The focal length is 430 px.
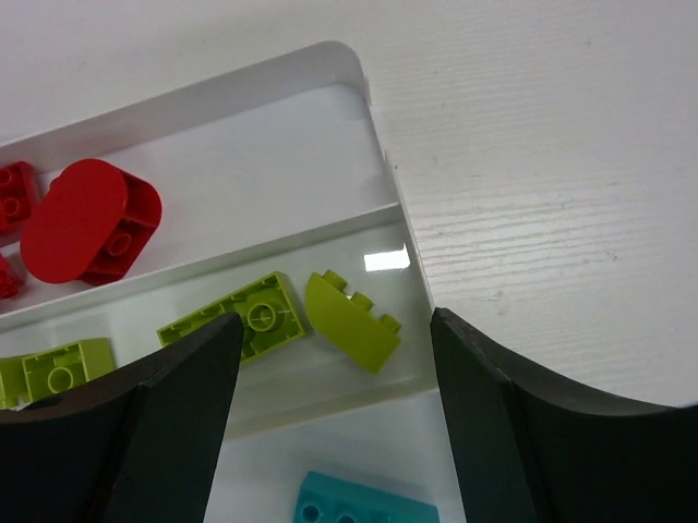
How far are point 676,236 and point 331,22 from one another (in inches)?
8.05

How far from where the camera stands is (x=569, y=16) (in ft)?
0.711

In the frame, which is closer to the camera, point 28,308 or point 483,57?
point 28,308

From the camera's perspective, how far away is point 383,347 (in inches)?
7.31

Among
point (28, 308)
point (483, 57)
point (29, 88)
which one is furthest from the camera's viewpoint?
point (29, 88)

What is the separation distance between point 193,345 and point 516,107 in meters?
0.191

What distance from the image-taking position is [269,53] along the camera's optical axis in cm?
23.2

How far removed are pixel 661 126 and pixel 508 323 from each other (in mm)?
121

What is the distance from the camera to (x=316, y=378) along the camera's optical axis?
0.212 meters

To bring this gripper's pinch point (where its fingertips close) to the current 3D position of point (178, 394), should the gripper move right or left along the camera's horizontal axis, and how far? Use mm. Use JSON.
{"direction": "left", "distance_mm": 34}

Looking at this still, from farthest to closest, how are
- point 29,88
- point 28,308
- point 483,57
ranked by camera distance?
point 29,88
point 483,57
point 28,308

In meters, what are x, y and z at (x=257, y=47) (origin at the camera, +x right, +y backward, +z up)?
(-0.051, -0.233, 0.118)

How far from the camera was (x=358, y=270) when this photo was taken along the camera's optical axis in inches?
8.45

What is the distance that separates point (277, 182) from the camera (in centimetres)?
22.3

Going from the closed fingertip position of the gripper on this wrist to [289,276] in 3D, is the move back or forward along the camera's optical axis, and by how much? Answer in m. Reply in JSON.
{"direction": "forward", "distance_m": 0.069}

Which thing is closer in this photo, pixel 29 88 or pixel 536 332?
pixel 536 332

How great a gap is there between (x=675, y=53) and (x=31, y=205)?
0.330 m

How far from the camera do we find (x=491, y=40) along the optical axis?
22.0 cm

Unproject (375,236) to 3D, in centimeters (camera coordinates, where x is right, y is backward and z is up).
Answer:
(1.2, -21.5, 1.4)

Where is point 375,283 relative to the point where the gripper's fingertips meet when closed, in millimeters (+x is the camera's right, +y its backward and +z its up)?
(17, -64, 10)

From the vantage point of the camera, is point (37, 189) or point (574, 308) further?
point (37, 189)

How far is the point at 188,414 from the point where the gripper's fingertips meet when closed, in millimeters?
60

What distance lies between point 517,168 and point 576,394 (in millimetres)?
160

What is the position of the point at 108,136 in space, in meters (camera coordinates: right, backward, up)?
(-0.124, -0.218, 0.065)

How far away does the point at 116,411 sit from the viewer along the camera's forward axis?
0.072 m

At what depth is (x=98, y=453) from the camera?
67 millimetres

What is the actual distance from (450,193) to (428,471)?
135mm
